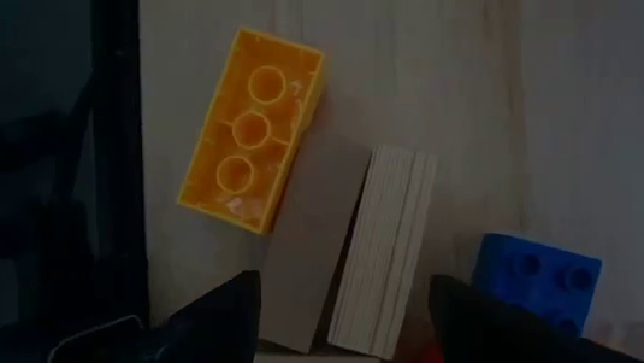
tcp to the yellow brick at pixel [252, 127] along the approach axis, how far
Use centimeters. The remaining forward travel before the fingers are even with the yellow brick at pixel [252, 127] is 4.0 centimeters.
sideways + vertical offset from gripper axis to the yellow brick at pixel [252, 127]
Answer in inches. Aligning the claw with the yellow brick at pixel [252, 127] in the end effector's frame takes 1.2 inches left and 1.5 inches up.
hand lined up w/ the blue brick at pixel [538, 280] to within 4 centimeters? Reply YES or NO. NO
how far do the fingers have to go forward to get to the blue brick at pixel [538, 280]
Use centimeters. The forward offset of the blue brick at pixel [538, 280] from the gripper's fingertips along the gripper's pointing direction is 1.2 centimeters.
